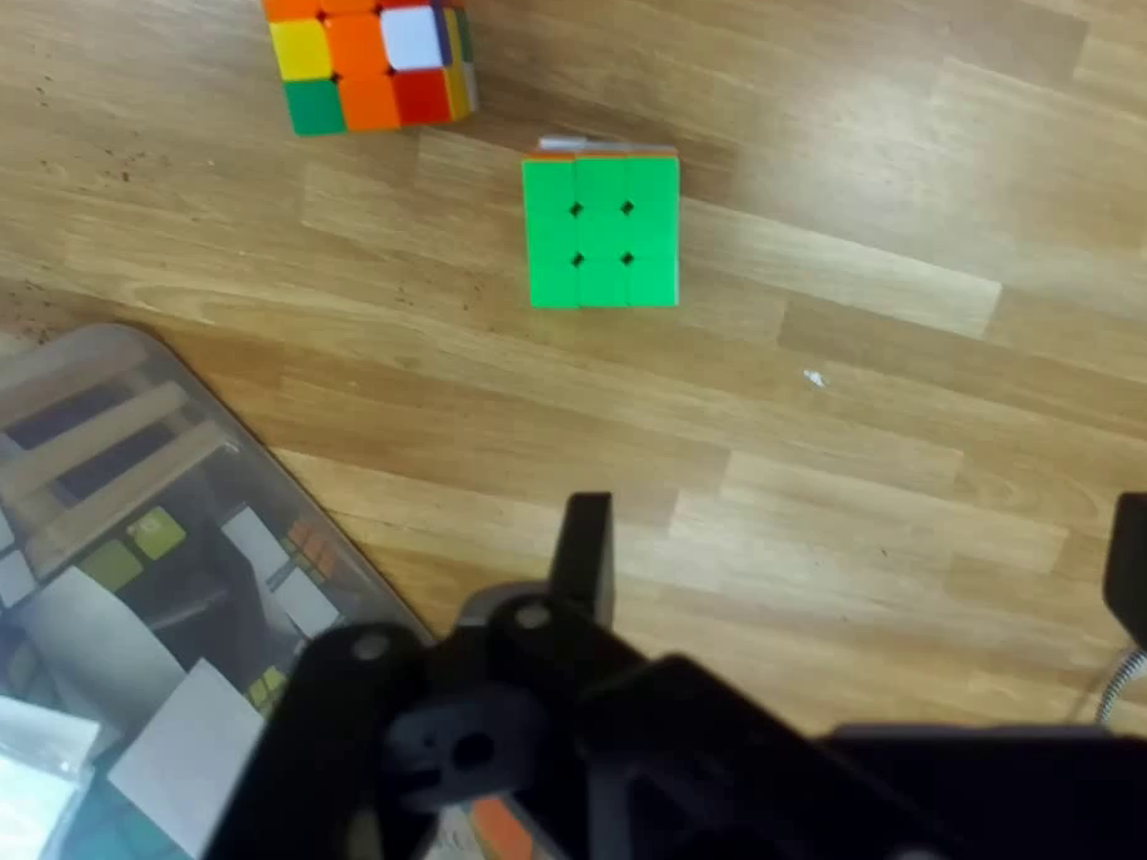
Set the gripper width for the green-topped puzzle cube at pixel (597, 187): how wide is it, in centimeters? 5.5 centimeters
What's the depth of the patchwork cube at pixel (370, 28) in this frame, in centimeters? 30.7 centimeters
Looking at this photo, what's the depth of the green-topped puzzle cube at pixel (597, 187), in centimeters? 33.3 centimeters
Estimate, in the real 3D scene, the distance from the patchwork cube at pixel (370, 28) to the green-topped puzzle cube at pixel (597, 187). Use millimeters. 91 millimeters
